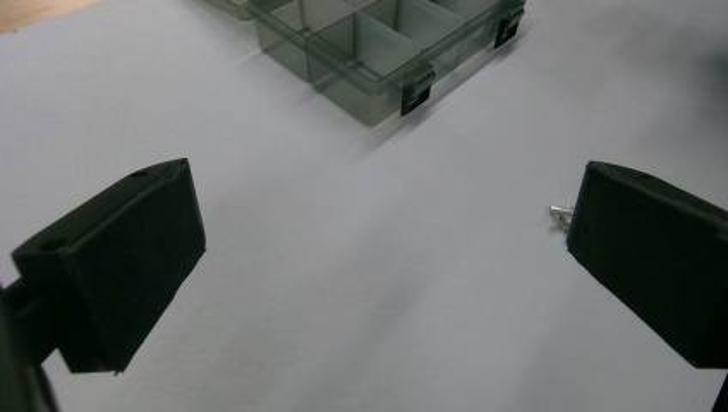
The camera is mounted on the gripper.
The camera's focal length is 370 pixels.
The range from the camera to the box at column 361, row 93 is 23.6cm.
Of pixel column 217, row 186 and pixel column 193, row 306, the lower depth value goes to pixel column 193, row 306.
Seen from the camera, pixel column 351, row 26 lies at a depth of 26.7cm.
Relative to the camera, pixel column 102, row 248 sits at a depth of 6.0cm.
Measured in 3D, the distance from pixel column 102, row 248 to the box at column 361, row 93 is 19.7cm.
The front-to-back separation from pixel column 340, row 280 back to pixel column 522, row 133 is 6.7cm.
